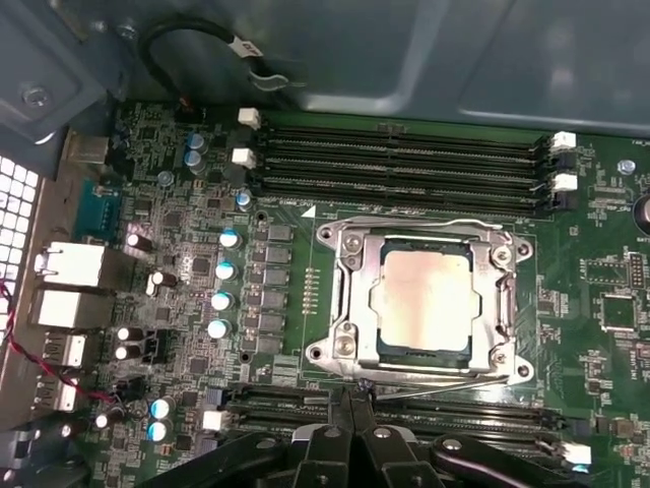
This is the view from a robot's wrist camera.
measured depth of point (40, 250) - 163 mm
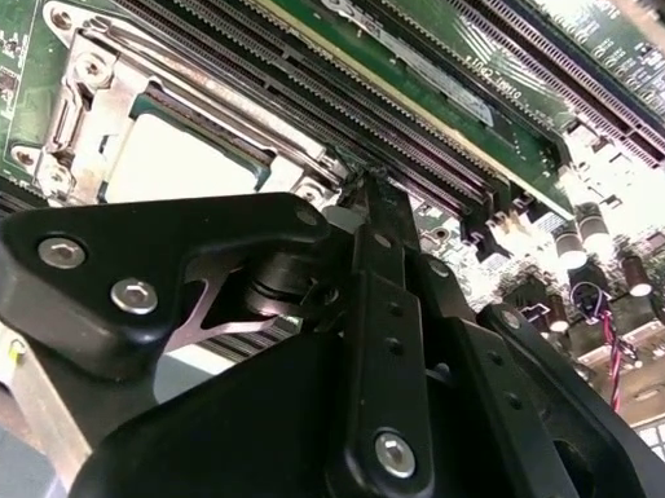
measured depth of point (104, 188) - 168 mm
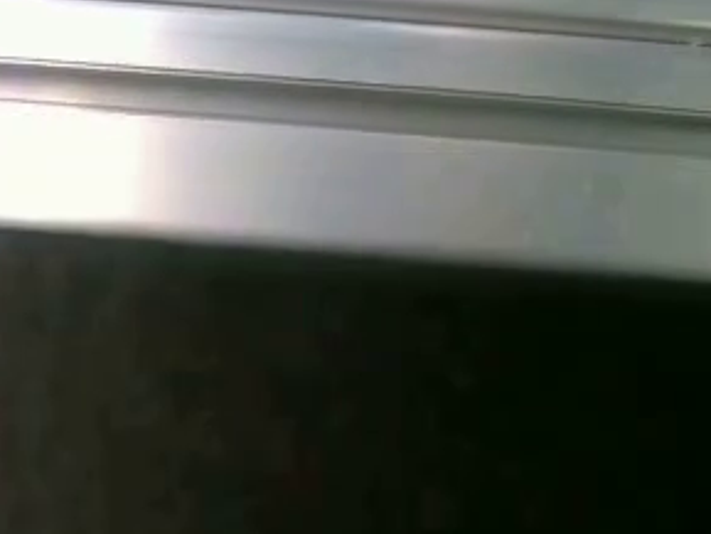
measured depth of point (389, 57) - 204 mm
